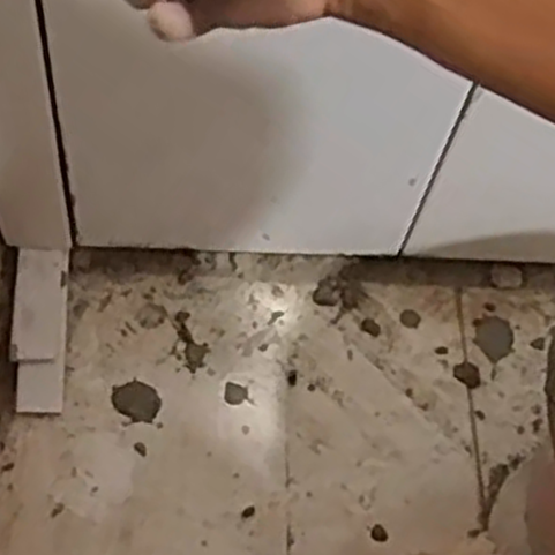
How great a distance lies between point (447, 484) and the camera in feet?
2.241

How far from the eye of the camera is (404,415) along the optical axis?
70.6 cm

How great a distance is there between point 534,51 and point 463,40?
2.4 cm

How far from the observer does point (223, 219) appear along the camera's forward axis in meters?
0.691

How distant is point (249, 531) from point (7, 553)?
0.165 metres

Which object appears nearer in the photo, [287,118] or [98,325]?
[287,118]

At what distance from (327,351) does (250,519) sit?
145 millimetres

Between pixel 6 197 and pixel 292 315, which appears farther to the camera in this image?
pixel 292 315

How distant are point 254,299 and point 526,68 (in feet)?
1.451

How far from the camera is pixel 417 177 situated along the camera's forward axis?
647 mm

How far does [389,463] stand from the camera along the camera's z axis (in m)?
0.685

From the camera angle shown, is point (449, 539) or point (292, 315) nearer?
point (449, 539)

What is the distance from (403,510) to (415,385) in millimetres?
99

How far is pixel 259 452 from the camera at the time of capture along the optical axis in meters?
0.678

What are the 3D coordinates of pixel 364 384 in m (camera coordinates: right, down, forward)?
(0.066, 0.082, 0.715)

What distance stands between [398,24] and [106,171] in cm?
35.6

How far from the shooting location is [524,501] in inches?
26.89

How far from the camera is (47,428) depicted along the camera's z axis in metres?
0.667

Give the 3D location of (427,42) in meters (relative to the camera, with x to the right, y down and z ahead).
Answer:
(0.053, -0.083, 0.329)

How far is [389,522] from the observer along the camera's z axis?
0.662 meters

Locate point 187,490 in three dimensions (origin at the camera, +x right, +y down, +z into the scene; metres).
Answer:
(-0.064, 0.151, 0.658)
